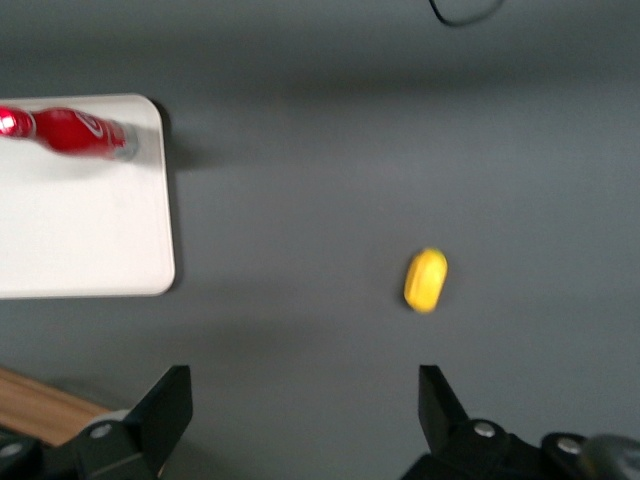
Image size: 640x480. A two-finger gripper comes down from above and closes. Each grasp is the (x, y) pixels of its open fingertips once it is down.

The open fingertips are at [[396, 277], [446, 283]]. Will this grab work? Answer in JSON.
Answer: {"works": true}

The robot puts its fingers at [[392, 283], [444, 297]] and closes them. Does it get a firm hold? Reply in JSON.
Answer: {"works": true}

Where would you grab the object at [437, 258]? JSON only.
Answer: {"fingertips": [[391, 270], [452, 284]]}

